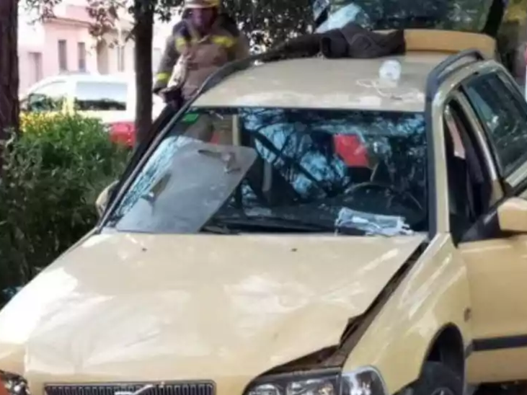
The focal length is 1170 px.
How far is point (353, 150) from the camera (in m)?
5.64
